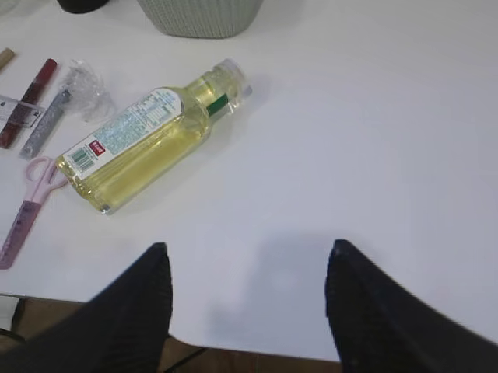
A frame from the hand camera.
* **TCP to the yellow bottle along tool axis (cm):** 24.1
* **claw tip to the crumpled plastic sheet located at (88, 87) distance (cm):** 39.7
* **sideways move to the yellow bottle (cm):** 8.4 left
